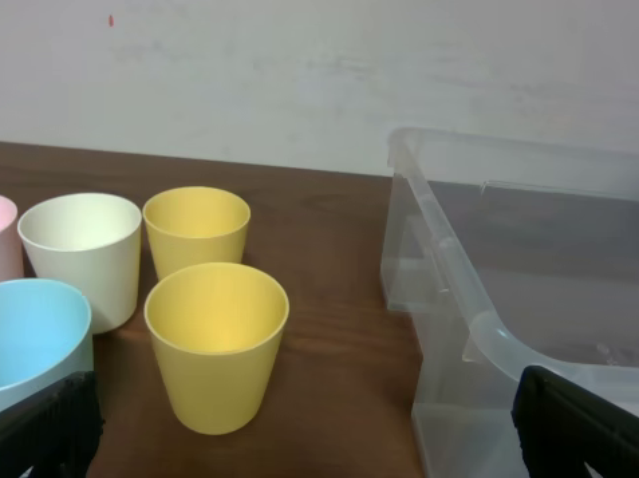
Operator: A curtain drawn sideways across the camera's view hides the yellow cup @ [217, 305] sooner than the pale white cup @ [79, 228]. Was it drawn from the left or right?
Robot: right
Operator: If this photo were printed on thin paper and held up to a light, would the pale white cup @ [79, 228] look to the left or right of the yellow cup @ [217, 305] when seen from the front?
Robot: left
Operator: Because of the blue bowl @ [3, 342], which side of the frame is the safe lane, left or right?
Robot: right
